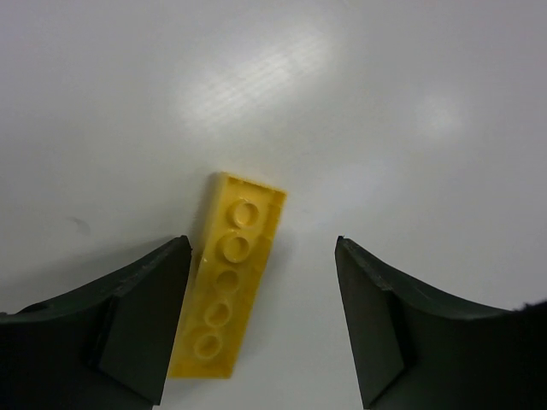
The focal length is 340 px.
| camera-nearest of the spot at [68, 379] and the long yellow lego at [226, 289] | the spot at [68, 379] |
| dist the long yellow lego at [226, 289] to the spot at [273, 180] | 57 mm |
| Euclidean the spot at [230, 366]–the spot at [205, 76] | 133 mm |
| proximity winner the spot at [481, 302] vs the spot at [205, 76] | the spot at [205, 76] |
